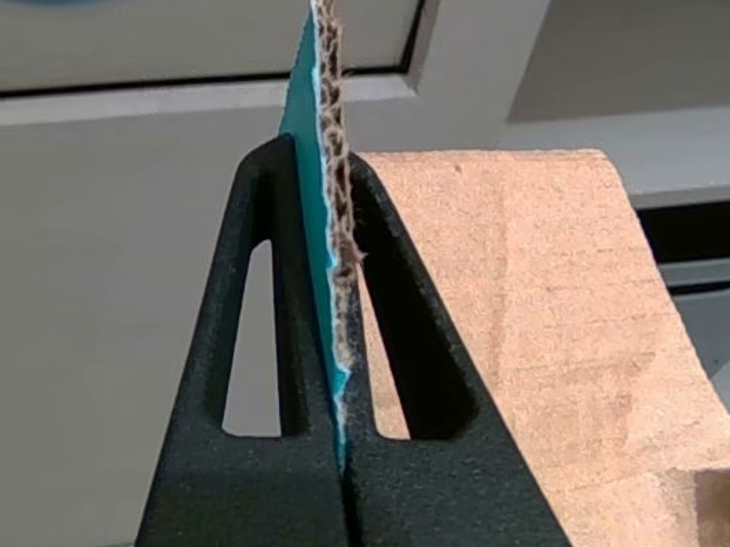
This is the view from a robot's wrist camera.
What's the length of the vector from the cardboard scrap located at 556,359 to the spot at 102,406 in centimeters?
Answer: 50.7 cm
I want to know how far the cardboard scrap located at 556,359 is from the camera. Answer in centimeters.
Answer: 15.1 cm
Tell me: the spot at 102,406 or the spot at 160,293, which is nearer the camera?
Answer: the spot at 160,293
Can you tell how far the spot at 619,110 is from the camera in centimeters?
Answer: 58.0 cm
